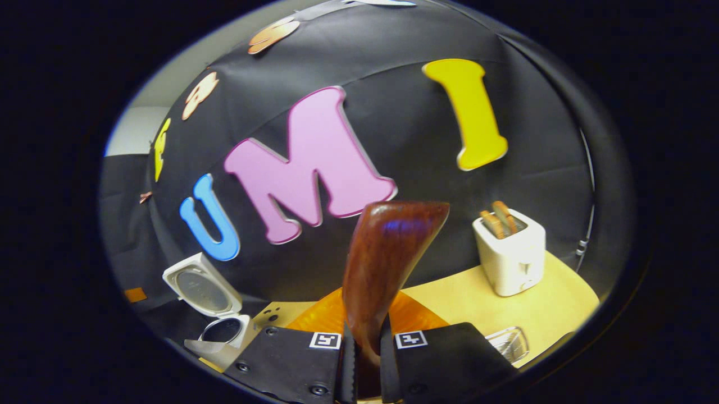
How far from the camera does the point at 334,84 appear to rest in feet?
0.943

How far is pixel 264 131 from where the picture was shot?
0.329m

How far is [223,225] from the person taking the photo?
442 mm

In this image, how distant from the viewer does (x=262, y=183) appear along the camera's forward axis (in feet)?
1.210

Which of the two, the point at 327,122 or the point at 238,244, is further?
the point at 238,244

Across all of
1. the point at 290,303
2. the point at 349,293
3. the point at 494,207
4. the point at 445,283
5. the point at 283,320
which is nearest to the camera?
the point at 349,293

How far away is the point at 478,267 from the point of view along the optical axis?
427mm

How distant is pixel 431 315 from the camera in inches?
3.19

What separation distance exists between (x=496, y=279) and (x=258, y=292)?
32.62 inches

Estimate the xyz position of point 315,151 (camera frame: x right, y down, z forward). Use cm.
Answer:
(-8.9, -12.9, 33.2)

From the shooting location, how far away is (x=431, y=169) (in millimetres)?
346

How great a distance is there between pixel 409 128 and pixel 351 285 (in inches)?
13.36

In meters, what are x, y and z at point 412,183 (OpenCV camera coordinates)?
(0.108, -0.058, 0.359)

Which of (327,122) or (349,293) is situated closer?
(349,293)

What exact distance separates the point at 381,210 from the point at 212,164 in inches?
21.73

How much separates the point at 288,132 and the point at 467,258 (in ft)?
1.927

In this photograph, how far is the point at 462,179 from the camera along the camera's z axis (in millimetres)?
352

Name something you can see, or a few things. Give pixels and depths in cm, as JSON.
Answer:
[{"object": "dropped spoon", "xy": [387, 264], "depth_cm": 6.2}]
